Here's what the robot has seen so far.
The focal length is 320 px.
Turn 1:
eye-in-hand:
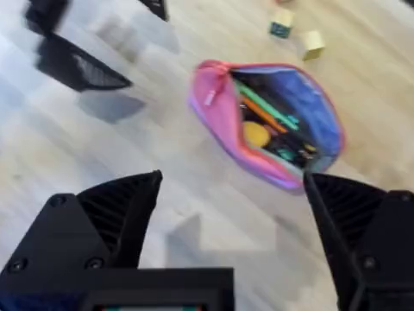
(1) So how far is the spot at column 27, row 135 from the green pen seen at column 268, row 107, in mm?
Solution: 334 mm
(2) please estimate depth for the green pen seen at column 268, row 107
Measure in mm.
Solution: 425 mm
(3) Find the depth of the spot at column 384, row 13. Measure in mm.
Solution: 521 mm
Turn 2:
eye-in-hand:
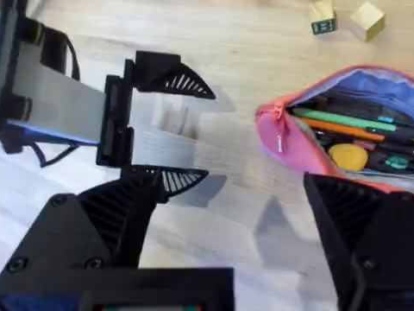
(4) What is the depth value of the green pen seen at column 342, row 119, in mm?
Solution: 347 mm
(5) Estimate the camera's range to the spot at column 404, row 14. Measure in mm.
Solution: 383 mm
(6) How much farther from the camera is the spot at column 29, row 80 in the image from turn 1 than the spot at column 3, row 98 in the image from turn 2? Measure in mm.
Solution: 231 mm
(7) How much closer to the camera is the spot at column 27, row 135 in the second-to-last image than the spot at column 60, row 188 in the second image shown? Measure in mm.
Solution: 111 mm
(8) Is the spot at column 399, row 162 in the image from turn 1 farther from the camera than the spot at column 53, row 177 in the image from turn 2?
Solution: No
